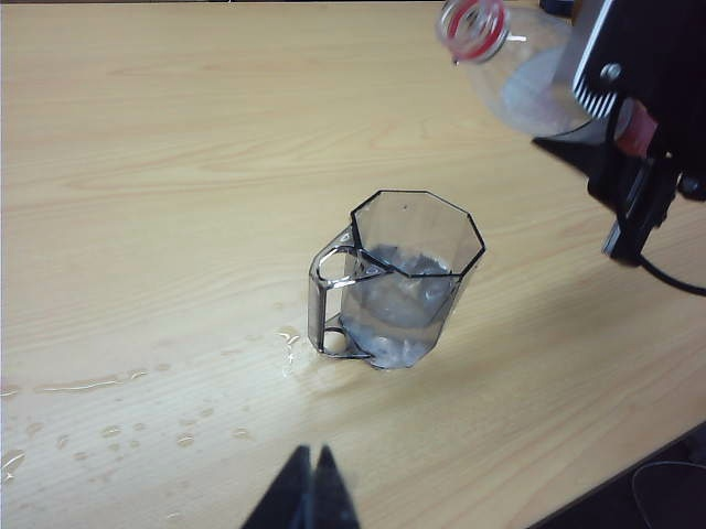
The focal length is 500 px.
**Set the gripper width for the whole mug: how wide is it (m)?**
0.089

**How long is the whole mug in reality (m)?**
0.130

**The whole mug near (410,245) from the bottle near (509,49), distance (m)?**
0.138

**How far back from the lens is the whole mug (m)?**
0.346

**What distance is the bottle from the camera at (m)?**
0.257

